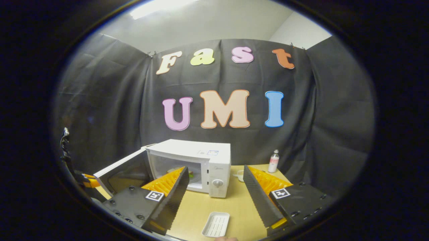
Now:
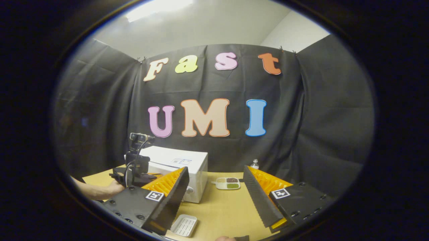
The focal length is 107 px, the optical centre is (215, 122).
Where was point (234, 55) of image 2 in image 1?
[249, 49]
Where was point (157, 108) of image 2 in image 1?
[172, 100]
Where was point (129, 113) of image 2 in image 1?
[141, 107]
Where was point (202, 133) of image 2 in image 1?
[222, 124]
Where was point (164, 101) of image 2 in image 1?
[180, 93]
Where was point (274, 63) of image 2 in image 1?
[288, 58]
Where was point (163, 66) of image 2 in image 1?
[177, 59]
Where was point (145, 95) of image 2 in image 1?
[159, 88]
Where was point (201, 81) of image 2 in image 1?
[219, 73]
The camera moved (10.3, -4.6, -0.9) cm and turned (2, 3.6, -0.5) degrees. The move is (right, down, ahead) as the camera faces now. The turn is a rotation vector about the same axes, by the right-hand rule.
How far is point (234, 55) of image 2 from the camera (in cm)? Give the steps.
Match in image 1: (249, 49)
Lens distortion: too large to triangulate
Estimated depth ≈ 79.8 cm
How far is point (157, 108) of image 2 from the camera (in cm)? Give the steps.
Match in image 1: (172, 100)
Lens distortion: too large to triangulate
Estimated depth ≈ 83.7 cm
